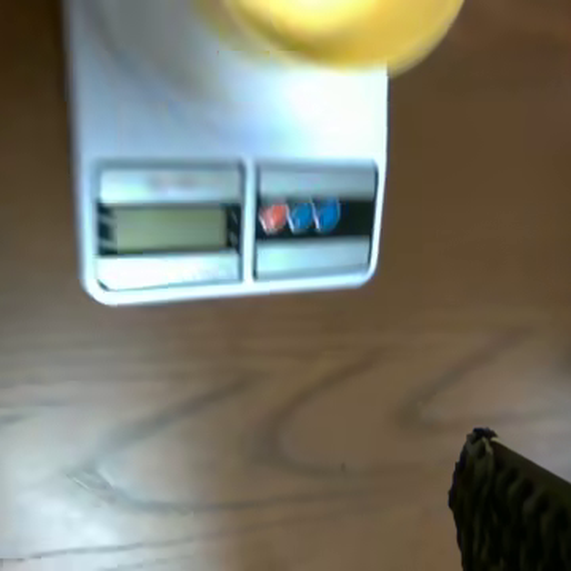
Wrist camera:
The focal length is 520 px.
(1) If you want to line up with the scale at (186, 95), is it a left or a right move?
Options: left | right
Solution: left
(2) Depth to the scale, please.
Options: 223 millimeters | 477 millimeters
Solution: 223 millimeters
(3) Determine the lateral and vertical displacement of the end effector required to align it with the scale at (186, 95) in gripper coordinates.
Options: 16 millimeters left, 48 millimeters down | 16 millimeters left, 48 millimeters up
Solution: 16 millimeters left, 48 millimeters up
